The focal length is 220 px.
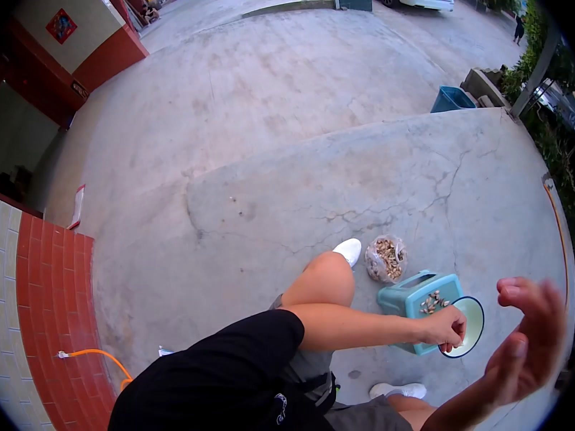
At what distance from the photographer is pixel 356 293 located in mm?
842

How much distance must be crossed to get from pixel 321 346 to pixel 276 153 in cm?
101.0

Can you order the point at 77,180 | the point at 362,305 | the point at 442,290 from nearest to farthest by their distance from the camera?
the point at 442,290 < the point at 362,305 < the point at 77,180

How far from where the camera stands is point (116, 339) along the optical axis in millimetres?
945

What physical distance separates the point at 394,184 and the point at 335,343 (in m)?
0.874

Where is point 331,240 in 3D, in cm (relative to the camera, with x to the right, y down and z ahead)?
(19.4, 11.0, 95.0)

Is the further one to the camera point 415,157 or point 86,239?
point 86,239

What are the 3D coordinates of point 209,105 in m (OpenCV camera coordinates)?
(-0.720, -1.034, 1.799)

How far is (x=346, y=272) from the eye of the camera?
0.420 metres

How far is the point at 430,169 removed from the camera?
0.988m

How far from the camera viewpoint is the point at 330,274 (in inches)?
15.72

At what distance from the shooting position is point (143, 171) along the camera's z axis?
151.2cm

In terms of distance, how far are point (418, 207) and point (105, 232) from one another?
2070mm

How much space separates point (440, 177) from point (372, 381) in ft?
3.471

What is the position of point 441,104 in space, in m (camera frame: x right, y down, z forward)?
(1.251, -0.882, 1.289)

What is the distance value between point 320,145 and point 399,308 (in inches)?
34.04

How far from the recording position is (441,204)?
91.6cm

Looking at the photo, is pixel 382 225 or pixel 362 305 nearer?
pixel 362 305

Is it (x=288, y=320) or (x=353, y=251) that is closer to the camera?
(x=288, y=320)

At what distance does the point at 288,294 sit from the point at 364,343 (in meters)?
0.178

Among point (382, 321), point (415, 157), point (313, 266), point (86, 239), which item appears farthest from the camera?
point (86, 239)

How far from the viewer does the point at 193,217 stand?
1.114 metres

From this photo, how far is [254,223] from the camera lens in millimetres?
1041
